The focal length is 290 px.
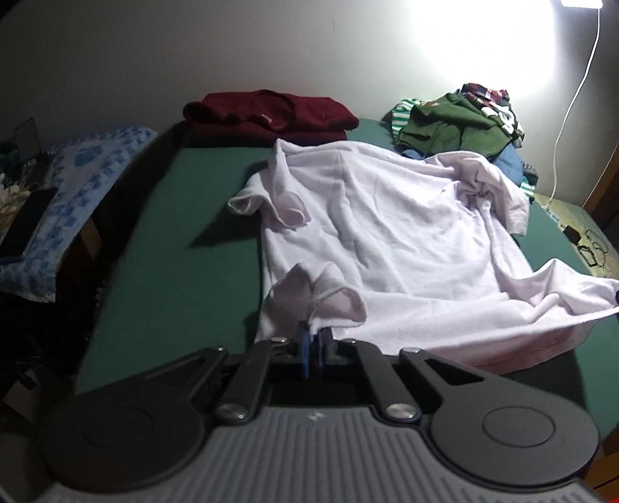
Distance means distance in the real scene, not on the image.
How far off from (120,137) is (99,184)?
191 millimetres

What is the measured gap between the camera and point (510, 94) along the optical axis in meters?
0.626

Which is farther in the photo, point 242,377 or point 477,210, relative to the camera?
point 477,210

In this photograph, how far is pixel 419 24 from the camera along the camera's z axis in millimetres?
492

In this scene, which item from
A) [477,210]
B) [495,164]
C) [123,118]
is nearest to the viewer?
[477,210]

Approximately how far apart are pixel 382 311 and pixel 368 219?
0.625 feet

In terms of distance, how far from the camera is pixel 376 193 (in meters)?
0.380

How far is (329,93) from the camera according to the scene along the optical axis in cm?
61.9

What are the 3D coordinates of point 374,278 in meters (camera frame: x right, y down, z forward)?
(0.058, 0.021, 0.295)

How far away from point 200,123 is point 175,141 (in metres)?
0.257

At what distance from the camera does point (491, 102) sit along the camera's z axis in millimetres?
528

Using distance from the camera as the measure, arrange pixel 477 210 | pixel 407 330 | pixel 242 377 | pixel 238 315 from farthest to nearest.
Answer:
pixel 477 210 > pixel 238 315 > pixel 407 330 > pixel 242 377

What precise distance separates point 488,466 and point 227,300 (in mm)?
252

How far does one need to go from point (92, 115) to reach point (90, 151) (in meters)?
0.204

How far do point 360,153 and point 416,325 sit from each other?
33.5 cm

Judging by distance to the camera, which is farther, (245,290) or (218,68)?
(218,68)

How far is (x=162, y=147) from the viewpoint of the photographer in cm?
63.8

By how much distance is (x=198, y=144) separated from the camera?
17.63 inches

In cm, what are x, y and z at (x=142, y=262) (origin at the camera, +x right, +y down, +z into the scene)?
(-19.2, 0.5, 27.1)

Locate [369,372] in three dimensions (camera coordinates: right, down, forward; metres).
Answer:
(0.015, 0.034, 0.080)

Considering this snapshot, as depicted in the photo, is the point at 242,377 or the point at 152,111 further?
the point at 152,111

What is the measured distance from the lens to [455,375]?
79mm

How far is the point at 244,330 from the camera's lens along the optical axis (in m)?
0.241
